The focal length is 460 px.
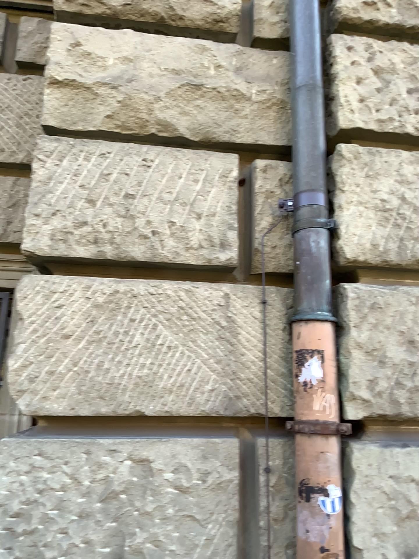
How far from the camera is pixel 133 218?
1589mm

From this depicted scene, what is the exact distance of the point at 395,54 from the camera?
1.84 meters

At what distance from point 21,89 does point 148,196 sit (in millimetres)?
954

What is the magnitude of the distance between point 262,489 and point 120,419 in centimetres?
51

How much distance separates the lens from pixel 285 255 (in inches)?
66.0

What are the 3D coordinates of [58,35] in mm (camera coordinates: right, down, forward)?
(-574, -914, 1771)

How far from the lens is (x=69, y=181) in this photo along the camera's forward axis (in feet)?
5.22

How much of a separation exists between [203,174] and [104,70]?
554 mm

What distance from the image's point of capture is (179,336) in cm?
152

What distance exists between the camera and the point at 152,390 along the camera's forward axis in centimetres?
148

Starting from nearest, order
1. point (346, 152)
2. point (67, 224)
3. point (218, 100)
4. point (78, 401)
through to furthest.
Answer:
point (78, 401) < point (67, 224) < point (346, 152) < point (218, 100)

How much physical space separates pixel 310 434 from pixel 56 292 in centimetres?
90

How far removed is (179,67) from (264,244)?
0.77 m

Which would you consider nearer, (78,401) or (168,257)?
(78,401)

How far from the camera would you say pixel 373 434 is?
56.9 inches

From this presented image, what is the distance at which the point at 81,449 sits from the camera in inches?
54.6

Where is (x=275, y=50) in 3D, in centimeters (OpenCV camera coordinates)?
(28, -95, 197)

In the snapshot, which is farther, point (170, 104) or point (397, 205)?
point (170, 104)

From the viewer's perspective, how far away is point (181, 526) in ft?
4.58

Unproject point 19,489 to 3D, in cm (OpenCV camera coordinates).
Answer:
(-55, 62, 134)

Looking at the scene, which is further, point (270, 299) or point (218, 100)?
point (218, 100)

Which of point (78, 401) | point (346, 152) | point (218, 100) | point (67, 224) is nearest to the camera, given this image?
point (78, 401)

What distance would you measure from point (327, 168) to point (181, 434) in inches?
41.2
